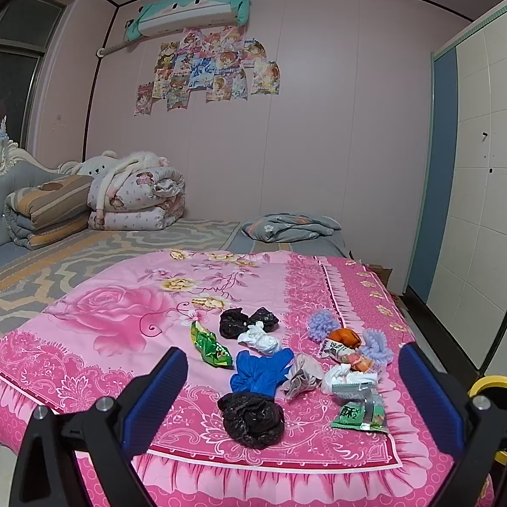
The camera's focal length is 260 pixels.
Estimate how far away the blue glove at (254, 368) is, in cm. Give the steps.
Real span ≈ 7.9 cm
Edges: (235, 365), (287, 374)
Span in pixels = √((287 − 235)² + (374 − 365)²) = 53 px
Distance = focal length × real span ÷ span in pixels = 260 × 7.9 ÷ 53 = 38.8 cm
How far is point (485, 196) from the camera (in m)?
1.036
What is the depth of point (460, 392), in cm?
7.1
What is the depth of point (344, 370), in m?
0.363
